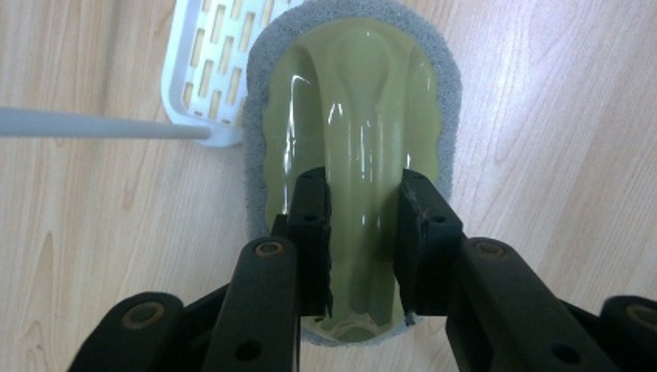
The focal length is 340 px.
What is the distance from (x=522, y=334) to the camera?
0.051m

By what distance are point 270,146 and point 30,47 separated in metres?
0.219

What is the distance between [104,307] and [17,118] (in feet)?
0.695

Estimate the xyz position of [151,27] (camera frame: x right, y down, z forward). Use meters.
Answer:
(-0.112, -0.100, 0.210)

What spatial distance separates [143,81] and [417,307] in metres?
0.218

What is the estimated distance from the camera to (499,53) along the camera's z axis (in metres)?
0.193

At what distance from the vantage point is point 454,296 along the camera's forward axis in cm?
7.6

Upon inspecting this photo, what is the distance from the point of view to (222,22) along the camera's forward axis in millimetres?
203

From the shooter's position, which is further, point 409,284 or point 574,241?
point 574,241

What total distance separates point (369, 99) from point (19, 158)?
269mm

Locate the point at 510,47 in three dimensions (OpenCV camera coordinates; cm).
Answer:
(10.4, -8.0, 19.2)

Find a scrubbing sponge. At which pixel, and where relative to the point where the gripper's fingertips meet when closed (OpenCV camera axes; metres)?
(352, 140), offset (-0.003, -0.020, -0.021)

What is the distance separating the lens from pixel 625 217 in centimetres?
19.9

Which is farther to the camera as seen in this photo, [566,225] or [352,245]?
[566,225]

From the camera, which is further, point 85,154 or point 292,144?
point 85,154

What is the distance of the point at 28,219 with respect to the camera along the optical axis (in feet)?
0.794

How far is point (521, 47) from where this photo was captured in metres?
0.191

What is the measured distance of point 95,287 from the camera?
24.4 cm
